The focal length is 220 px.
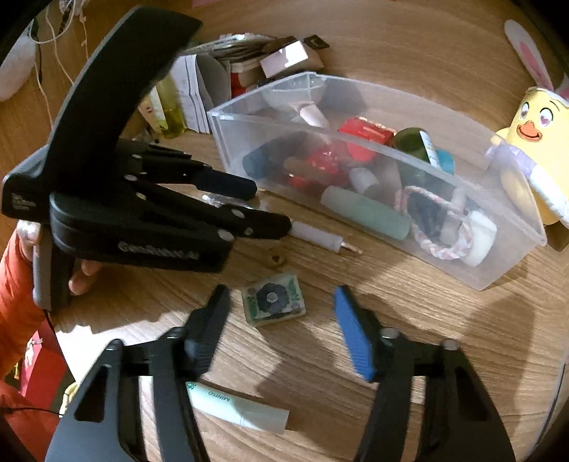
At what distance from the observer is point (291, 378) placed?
10.4 cm

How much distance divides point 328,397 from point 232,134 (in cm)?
19.1

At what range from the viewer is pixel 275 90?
7.57 inches

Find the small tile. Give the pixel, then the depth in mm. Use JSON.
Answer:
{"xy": [274, 304], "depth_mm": 120}

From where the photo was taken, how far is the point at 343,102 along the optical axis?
22.6cm

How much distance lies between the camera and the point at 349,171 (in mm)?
125

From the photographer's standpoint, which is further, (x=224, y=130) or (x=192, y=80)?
(x=192, y=80)

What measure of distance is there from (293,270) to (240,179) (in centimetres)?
8.7

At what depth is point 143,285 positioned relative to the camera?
14.9 cm

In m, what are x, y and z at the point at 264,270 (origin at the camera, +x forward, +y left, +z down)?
(0.149, 0.011, 0.024)

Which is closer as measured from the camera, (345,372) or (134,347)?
(134,347)

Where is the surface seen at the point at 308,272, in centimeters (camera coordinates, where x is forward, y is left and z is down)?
(14.5, -1.9, 2.4)

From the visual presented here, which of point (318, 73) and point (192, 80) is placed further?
point (318, 73)

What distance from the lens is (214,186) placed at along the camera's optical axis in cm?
16.8

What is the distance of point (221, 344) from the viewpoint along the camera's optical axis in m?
0.119

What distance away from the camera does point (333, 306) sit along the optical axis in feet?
0.420

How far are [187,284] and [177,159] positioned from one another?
0.093 metres

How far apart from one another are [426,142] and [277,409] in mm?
214
